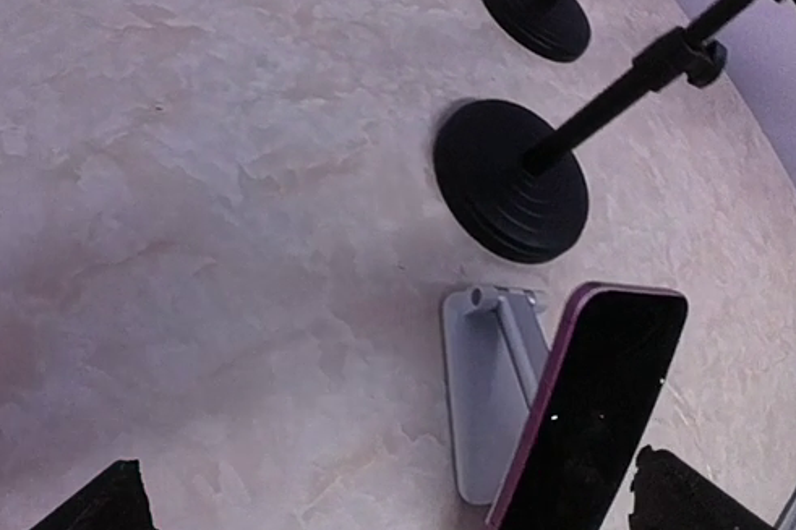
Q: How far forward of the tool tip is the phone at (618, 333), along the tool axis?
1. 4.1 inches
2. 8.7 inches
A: 1.
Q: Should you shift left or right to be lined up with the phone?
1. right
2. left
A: 1.
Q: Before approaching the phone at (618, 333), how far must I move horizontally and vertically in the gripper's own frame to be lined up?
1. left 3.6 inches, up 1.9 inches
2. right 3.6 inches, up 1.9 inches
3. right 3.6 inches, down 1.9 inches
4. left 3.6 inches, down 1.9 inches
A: 3.
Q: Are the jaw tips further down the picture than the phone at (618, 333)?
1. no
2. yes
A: 2.
